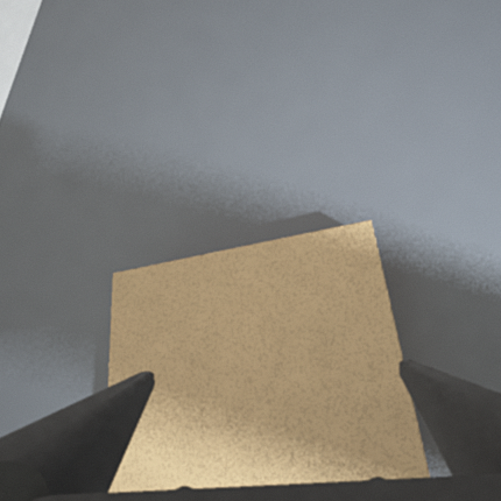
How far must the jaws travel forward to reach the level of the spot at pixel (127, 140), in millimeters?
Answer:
289 mm
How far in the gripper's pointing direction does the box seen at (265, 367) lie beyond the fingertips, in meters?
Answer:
0.099 m
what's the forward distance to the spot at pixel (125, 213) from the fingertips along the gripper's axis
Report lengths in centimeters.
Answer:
25.0 cm
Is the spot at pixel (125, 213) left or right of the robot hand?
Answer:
left
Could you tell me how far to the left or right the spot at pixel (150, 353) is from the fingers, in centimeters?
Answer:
left by 8.6 cm
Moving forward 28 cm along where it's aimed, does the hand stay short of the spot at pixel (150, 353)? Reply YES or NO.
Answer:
NO
